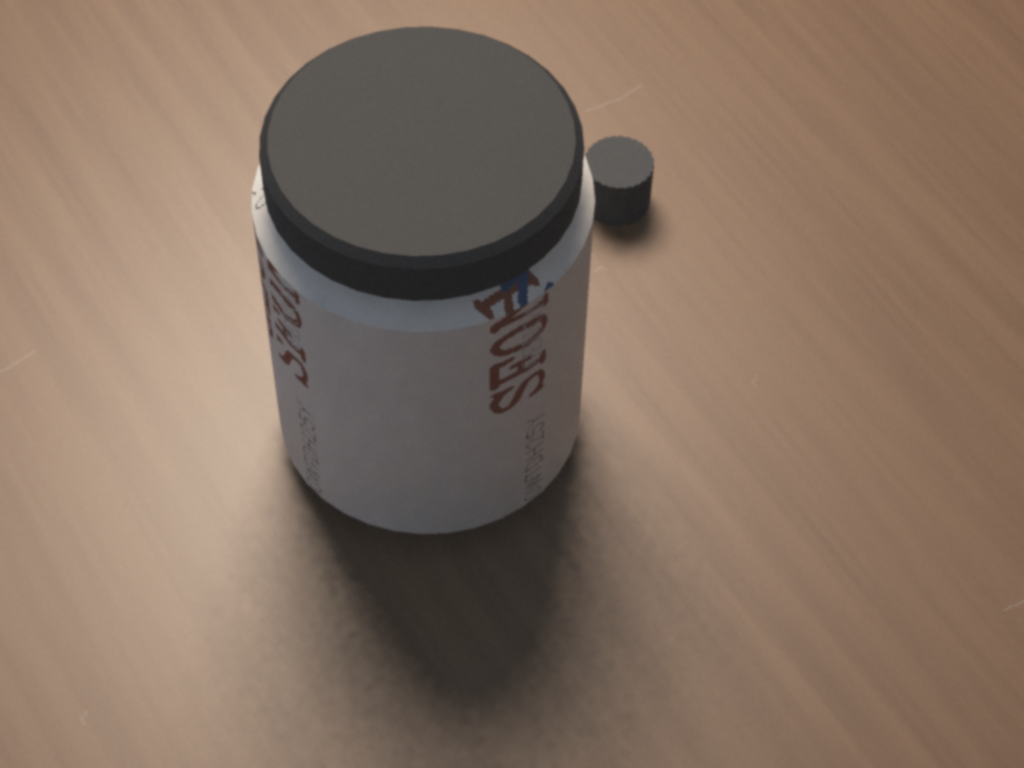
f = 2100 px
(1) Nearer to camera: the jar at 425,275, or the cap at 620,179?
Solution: The jar is the nearer one.
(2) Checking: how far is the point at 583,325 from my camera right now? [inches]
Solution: Approximately 20.0 inches.
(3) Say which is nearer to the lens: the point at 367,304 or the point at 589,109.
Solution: I'd say the point at 367,304.
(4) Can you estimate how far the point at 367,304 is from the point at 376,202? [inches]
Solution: Roughly 0.9 inches.
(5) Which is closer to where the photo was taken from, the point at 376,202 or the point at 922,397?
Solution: Going with the point at 376,202.
